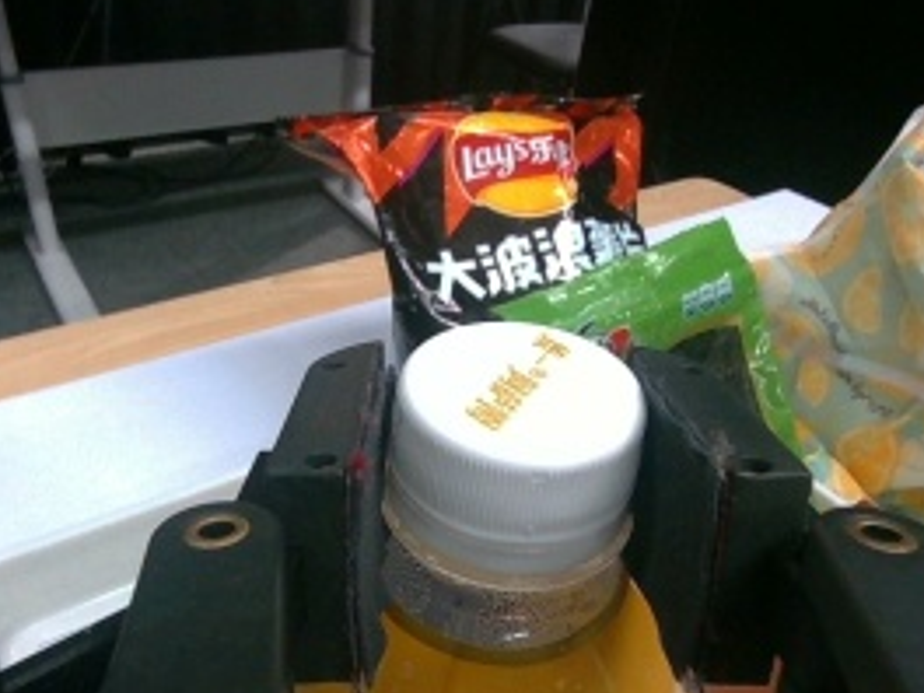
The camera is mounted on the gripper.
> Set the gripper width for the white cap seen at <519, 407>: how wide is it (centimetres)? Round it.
3 cm.
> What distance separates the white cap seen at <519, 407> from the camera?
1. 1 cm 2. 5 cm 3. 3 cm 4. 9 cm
4. 9 cm
